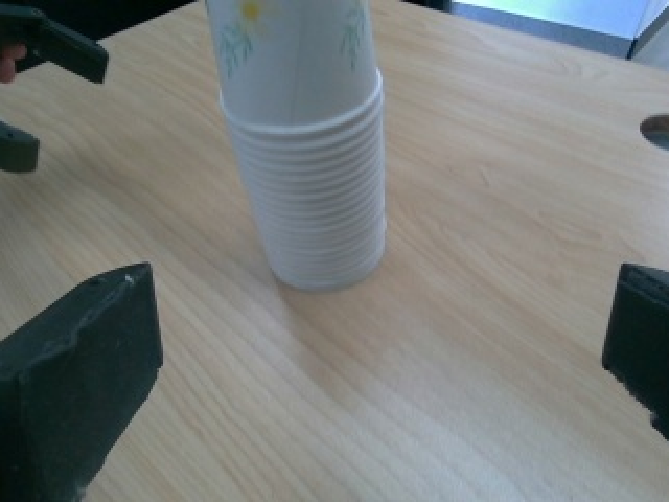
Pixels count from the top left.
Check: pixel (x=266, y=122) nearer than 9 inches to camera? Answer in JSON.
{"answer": true}
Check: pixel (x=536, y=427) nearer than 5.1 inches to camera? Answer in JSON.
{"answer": false}
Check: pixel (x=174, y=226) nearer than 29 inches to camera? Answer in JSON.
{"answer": true}
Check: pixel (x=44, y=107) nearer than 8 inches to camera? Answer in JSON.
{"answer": false}
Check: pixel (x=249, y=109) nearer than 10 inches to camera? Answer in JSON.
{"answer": true}
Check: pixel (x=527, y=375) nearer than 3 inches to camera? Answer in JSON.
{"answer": false}
